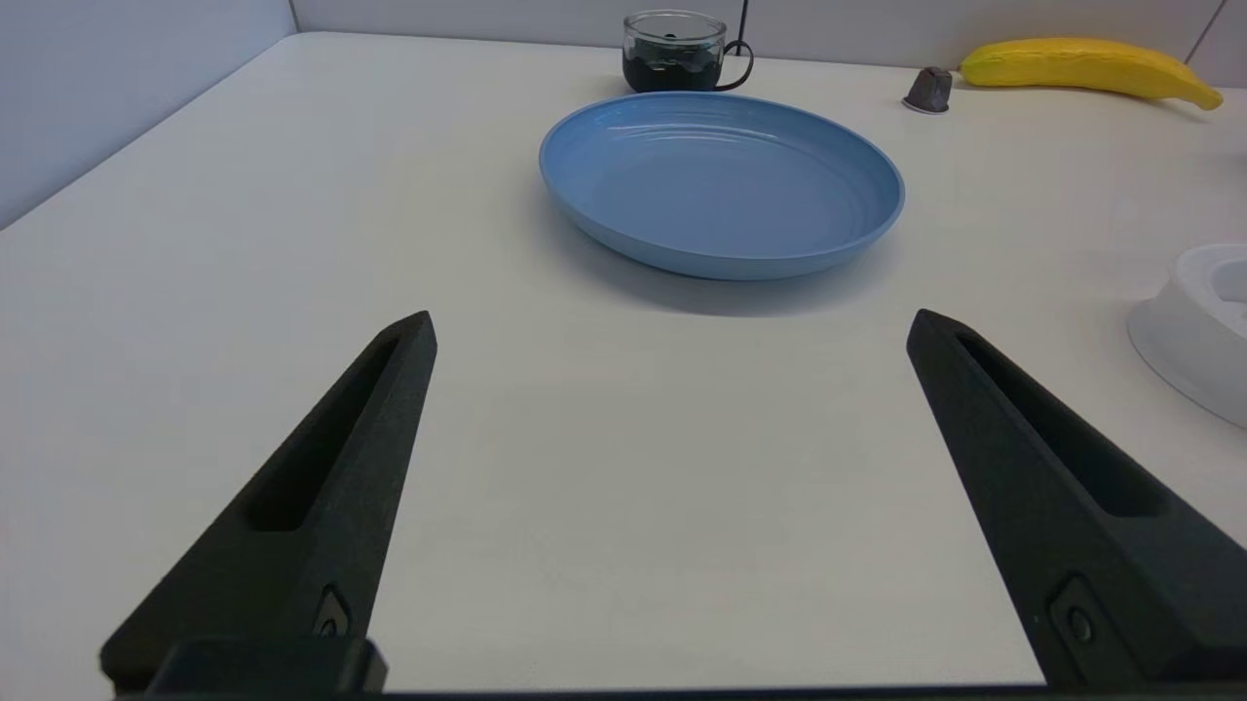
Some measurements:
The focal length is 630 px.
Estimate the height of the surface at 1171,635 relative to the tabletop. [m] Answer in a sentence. It's 0.121m up.
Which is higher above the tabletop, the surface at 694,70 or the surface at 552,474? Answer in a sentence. It's the surface at 694,70.
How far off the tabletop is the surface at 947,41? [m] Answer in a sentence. Its height is 0.026m.
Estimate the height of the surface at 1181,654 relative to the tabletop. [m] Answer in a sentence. It's 0.120m up.
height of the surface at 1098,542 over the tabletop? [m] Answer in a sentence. Its height is 0.119m.
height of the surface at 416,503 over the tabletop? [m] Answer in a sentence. Its height is 0.000m.
